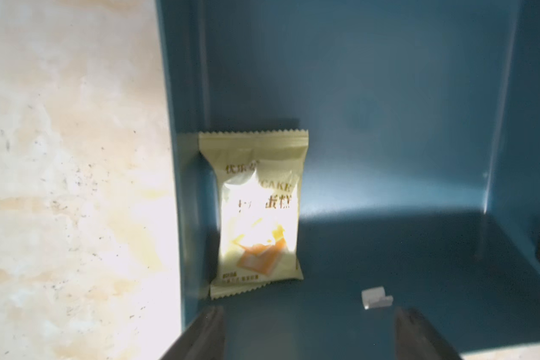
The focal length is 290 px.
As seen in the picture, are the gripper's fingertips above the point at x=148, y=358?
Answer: yes
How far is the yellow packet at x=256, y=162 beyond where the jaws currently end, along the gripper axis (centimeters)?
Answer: 8.6 centimeters
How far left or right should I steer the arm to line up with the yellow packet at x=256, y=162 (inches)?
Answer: 0.9 inches left
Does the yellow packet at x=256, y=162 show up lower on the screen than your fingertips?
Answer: no
